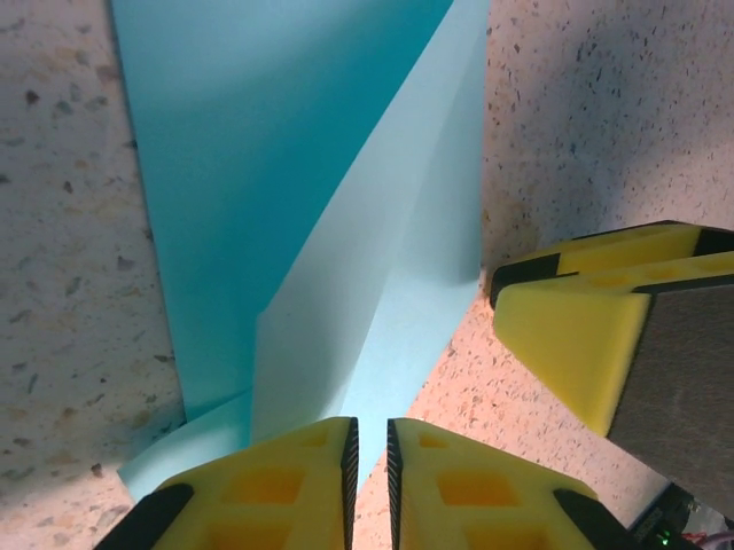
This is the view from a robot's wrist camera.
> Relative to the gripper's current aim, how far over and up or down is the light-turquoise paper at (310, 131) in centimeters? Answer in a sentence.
The end effector points straight at the light-turquoise paper after shifting 1.5 centimetres left and 5.6 centimetres up.
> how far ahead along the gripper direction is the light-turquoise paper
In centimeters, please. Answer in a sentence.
In the pointing direction, the distance still to close between the jaws and the light-turquoise paper is 3.5 centimetres.
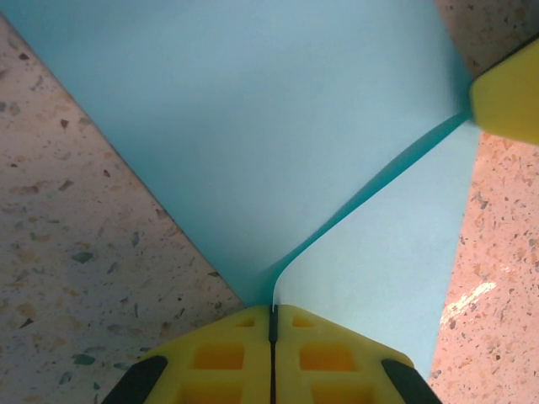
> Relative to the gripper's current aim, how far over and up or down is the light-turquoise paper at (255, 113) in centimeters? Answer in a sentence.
The end effector points straight at the light-turquoise paper at (255, 113) after shifting 0.5 centimetres left and 5.4 centimetres up.
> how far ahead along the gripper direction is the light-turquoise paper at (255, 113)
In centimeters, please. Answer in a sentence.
In the pointing direction, the distance still to close between the jaws and the light-turquoise paper at (255, 113) is 2.0 centimetres.
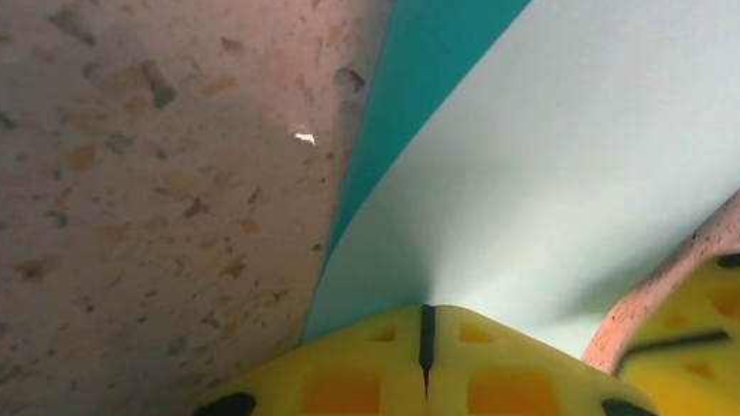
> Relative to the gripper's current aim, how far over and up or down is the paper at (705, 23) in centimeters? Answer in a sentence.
The end effector points straight at the paper at (705, 23) after shifting 5.7 centimetres right and 4.1 centimetres up.
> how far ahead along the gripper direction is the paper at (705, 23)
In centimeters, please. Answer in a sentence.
In the pointing direction, the distance still to close between the jaws and the paper at (705, 23) is 4.6 centimetres.
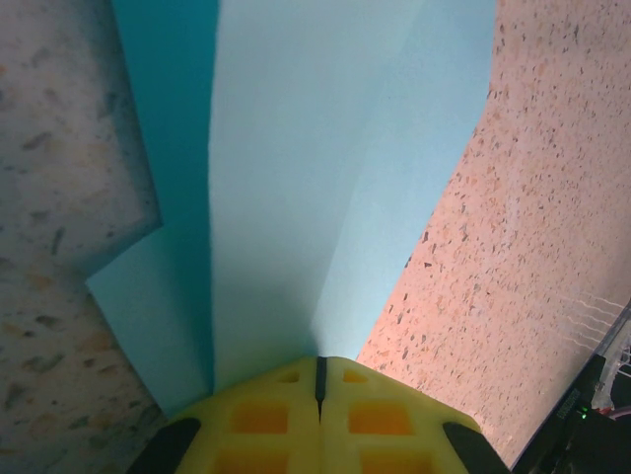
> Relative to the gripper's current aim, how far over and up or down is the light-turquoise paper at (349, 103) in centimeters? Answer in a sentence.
The end effector points straight at the light-turquoise paper at (349, 103) after shifting 0.5 centimetres right and 6.2 centimetres up.
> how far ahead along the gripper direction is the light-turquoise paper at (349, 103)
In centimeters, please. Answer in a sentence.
In the pointing direction, the distance still to close between the jaws and the light-turquoise paper at (349, 103) is 1.3 centimetres.
